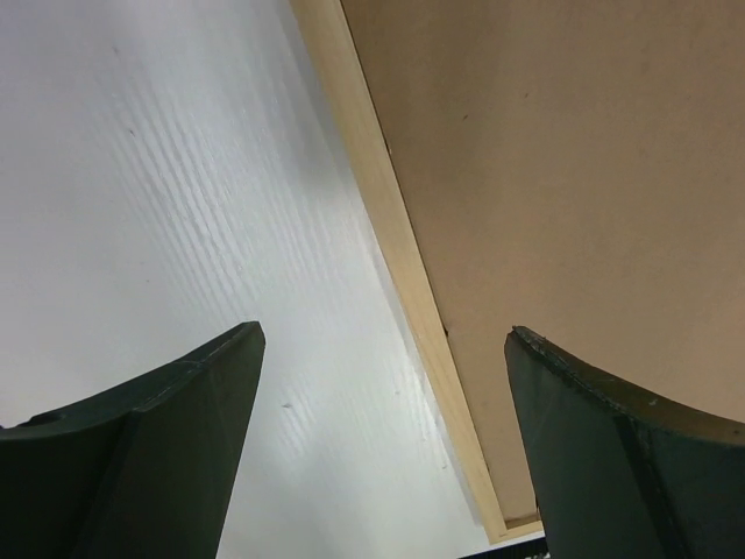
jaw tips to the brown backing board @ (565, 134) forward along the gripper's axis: 85 mm
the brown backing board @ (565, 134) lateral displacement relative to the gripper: Right 75 mm
